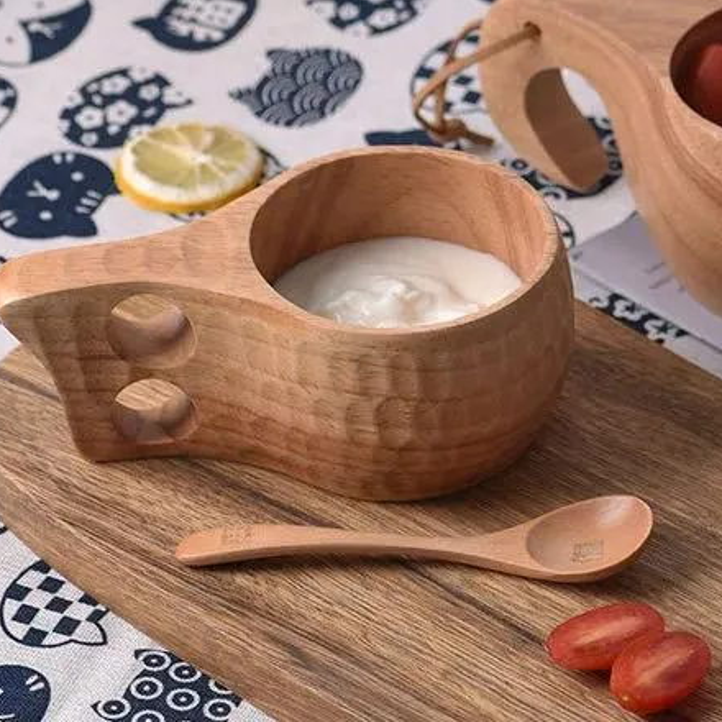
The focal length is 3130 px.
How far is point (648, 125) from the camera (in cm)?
90.8
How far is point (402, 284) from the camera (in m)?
0.86
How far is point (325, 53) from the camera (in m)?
1.07
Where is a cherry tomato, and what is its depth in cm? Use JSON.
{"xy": [601, 635], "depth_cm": 79.2}
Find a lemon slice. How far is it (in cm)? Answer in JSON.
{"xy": [187, 168], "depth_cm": 99.3}
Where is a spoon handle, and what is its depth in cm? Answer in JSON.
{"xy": [317, 545], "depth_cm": 82.5}
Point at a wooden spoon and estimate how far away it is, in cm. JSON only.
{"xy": [498, 550], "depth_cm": 82.5}
